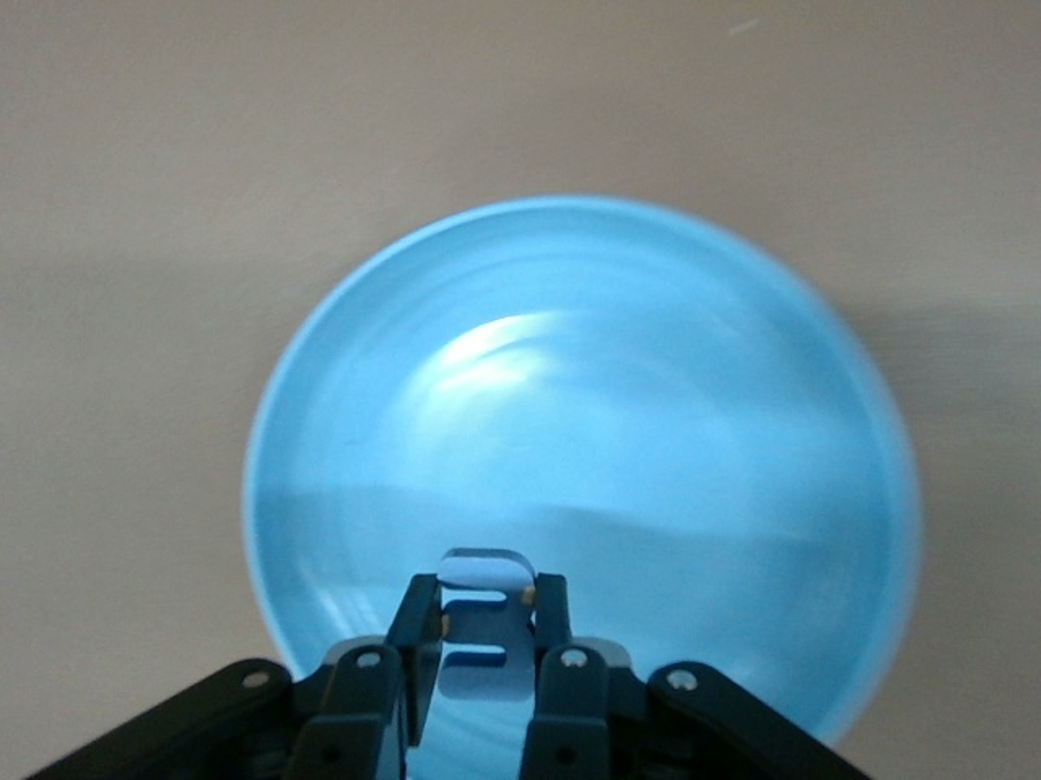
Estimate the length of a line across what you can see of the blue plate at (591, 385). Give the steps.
Real span ≈ 21.0 cm
Opposite edges: (259, 413), (916, 492)
Span in the image = √((916 - 259)² + (492 - 413)²) = 662 px
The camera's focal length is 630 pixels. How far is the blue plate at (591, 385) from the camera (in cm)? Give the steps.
Distance from the camera = focal length · real span / span in the image = 630 · 21.0 / 662 = 20.0 cm
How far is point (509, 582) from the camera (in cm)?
14.9
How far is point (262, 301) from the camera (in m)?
0.219
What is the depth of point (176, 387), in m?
0.227
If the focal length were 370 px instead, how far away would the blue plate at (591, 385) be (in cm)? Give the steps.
Distance from the camera = focal length · real span / span in the image = 370 · 21.0 / 662 = 11.7 cm
